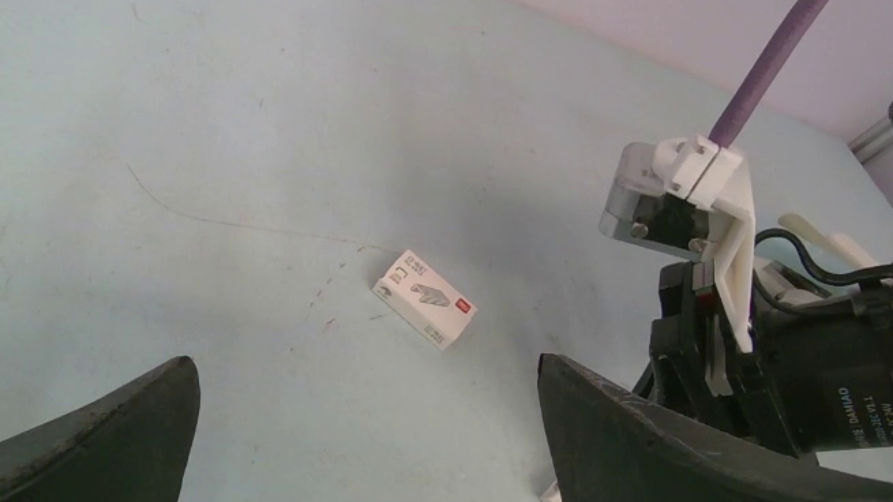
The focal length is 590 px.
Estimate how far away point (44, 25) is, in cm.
35.6
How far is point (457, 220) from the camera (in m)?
0.404
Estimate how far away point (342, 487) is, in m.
0.272
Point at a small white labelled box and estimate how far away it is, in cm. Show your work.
Pixel: (412, 288)
Opposite edges: (389, 268), (461, 331)
Size in the image = √((461 − 389)² + (331 − 268)²) = 96 px
Real size ≈ 5.4 cm
Distance = focal length × real size / size in the image = 590 × 5.4 / 96 = 33.2 cm
